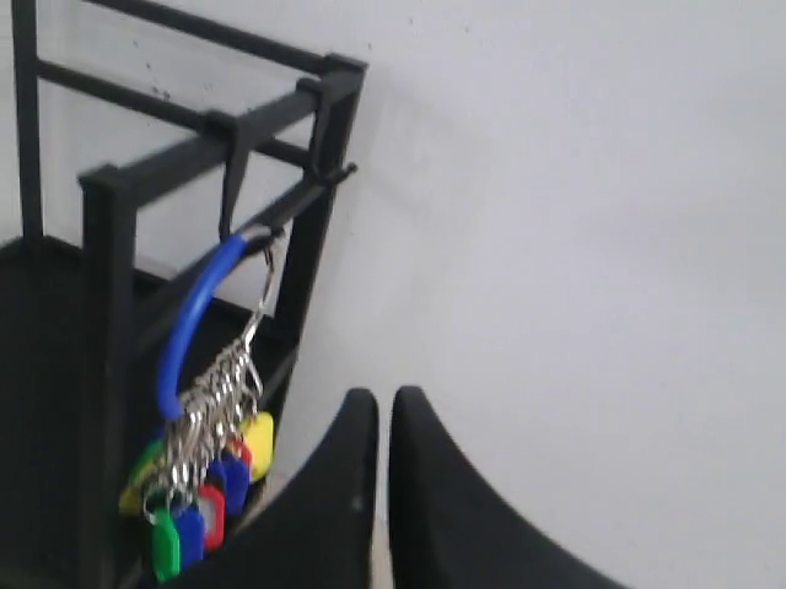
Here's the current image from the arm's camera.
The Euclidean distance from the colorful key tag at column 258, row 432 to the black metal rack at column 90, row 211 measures 0.18 m.
